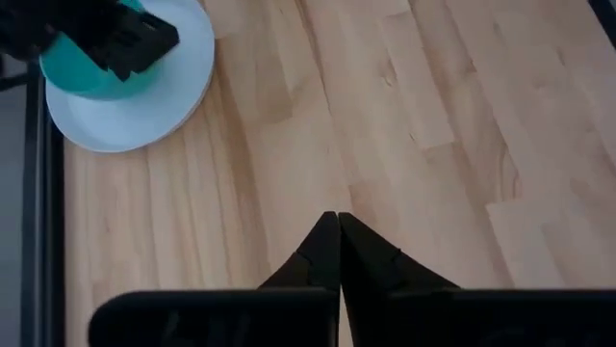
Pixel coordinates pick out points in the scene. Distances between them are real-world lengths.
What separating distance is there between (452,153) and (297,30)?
0.871ft

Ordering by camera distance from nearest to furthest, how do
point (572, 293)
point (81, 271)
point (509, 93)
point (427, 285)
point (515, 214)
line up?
point (572, 293) → point (427, 285) → point (515, 214) → point (509, 93) → point (81, 271)

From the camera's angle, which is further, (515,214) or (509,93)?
(509,93)

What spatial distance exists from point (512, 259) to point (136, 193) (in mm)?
463

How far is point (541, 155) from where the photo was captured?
1.137 ft

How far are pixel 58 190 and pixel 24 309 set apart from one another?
15.5cm

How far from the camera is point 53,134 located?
1.482ft

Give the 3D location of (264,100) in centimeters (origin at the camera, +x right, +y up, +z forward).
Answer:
(-6.2, 10.2, 41.7)

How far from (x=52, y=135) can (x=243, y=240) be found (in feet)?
1.092

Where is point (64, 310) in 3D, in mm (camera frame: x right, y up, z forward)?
(-316, -172, 396)

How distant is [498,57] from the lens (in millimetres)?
379

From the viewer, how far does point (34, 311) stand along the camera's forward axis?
388 mm

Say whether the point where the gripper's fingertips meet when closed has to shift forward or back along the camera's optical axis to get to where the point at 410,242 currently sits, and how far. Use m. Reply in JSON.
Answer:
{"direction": "forward", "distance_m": 0.240}

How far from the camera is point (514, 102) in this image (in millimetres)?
364

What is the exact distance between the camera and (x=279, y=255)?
0.369 metres

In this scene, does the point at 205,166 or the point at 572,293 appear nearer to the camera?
the point at 572,293

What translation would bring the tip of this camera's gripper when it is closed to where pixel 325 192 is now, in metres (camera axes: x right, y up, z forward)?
(0.008, 0.000, 0.267)

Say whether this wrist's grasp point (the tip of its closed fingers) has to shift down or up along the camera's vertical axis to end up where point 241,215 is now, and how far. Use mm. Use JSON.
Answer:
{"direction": "down", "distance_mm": 29}

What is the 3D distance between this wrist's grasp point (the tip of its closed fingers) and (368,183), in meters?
0.268

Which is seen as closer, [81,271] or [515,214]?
[515,214]

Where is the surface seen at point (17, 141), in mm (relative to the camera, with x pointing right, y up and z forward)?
(-438, 53, 461)

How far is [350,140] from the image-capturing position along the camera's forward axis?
15.20 inches

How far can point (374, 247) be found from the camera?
0.077 meters

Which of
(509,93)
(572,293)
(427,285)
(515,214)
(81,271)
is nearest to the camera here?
(572,293)

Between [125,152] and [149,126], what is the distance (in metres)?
0.052

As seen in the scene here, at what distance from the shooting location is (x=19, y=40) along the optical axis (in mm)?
237

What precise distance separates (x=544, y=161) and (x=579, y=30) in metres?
0.171
